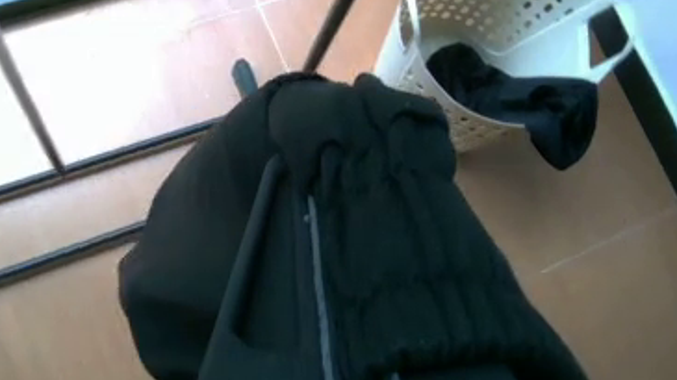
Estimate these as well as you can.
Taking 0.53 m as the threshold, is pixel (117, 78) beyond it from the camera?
yes
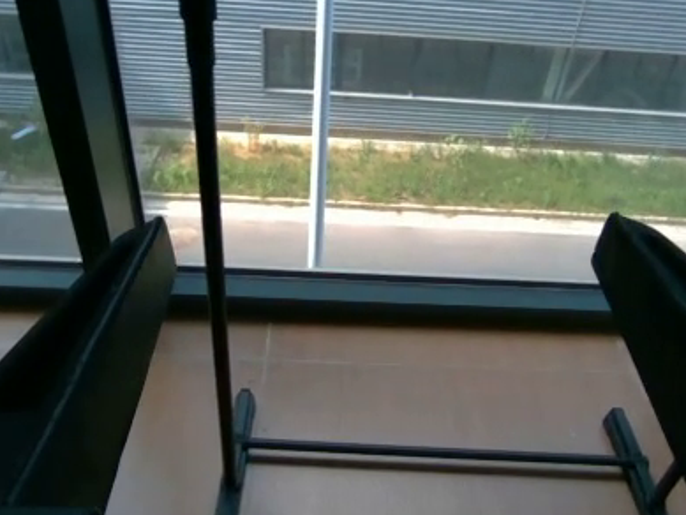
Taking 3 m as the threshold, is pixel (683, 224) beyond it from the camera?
no
